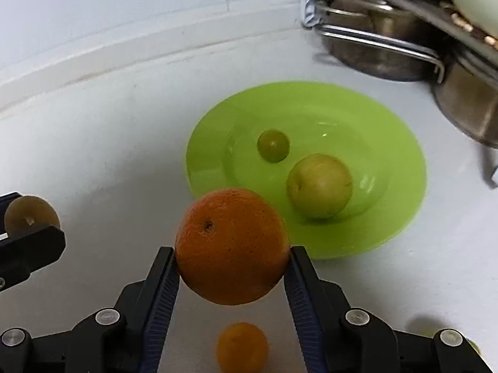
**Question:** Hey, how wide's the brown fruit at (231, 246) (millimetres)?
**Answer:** 38 mm

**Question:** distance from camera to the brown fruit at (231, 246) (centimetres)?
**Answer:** 9.9 cm

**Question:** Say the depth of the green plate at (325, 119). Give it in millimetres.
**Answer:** 337 mm

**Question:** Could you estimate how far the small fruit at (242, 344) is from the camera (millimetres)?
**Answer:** 169 mm

